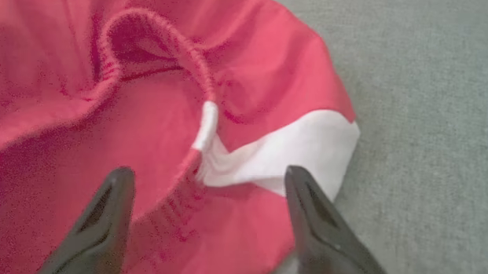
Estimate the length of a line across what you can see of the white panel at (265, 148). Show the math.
True span ≈ 5.5 cm
Opposite edges: (194, 142), (352, 157)
Span in pixels = √((352 - 194)² + (157 - 142)²) = 159 px
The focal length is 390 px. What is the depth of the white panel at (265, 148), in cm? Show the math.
Depth = focal length × true span / span in pixels = 390 × 5.5 / 159 = 13.5 cm
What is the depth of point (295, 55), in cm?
15.0
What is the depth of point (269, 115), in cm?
14.8
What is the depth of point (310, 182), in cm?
9.6
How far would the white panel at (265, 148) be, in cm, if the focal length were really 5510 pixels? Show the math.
Depth = focal length × true span / span in pixels = 5510 × 5.5 / 159 = 190.6 cm
